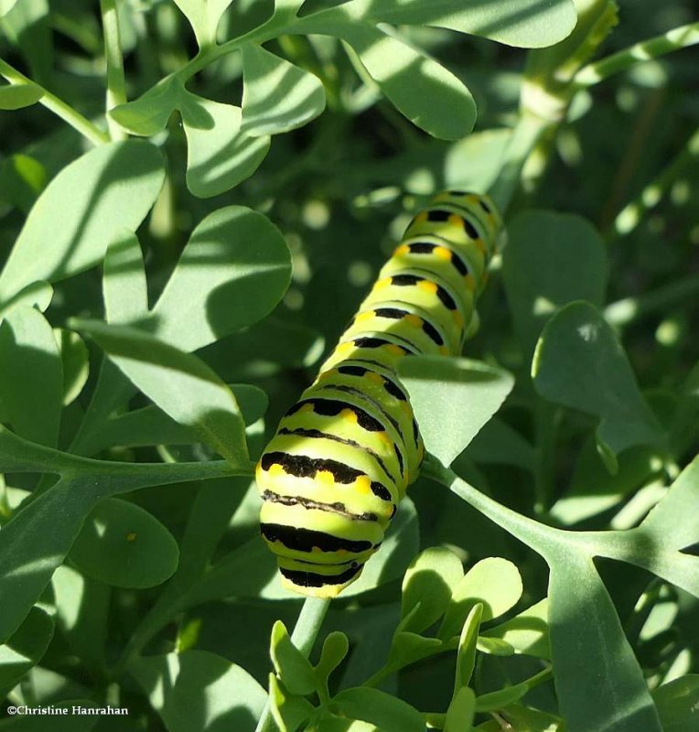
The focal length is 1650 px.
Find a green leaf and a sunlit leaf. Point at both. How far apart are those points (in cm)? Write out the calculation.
Green leaf: pixel (176, 384), depth ~ 12.7 cm
Sunlit leaf: pixel (276, 93), depth ~ 13.5 cm
Offset in the image plane ~ 2.5 cm
Depth offset = 13.5 - 12.7 = 0.8 cm
Straight-line distance = sqrt(offset in the image plane**2 + depth offset**2) = sqrt(2.5**2 + 0.8**2) = 2.6 cm
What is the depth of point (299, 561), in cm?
14.0
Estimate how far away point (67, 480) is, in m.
0.136
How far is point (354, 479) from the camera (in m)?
0.139
